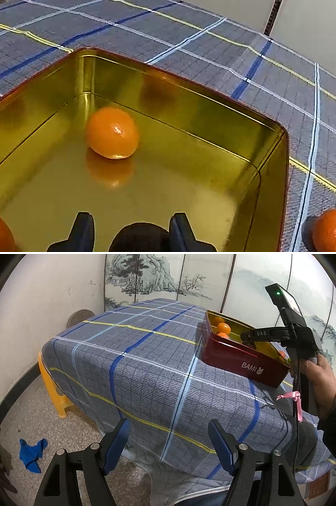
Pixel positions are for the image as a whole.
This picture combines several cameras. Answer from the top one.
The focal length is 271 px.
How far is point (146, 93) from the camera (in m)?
0.218
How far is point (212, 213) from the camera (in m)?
0.178
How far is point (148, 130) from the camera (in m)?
0.224
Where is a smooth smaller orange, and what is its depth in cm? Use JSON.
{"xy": [112, 132], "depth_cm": 18.0}
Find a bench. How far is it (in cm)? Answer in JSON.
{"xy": [177, 28], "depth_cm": 39.7}
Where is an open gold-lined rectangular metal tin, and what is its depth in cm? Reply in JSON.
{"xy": [177, 99], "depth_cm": 20.8}
